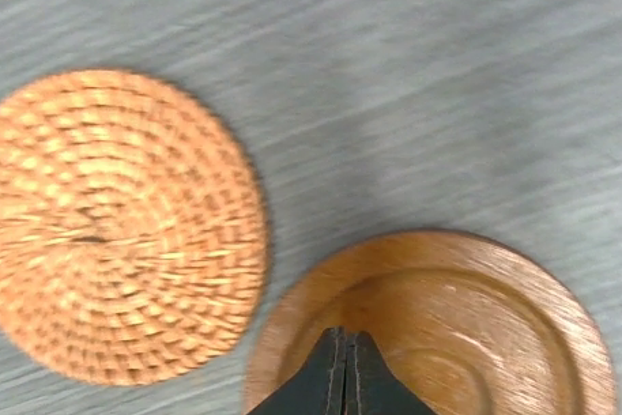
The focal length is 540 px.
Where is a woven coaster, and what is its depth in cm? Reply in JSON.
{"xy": [106, 225], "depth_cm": 16.5}
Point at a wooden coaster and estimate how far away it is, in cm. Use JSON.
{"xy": [470, 325], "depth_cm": 15.0}
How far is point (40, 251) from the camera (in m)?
0.17
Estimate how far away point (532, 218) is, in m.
0.15
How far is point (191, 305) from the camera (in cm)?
16.3
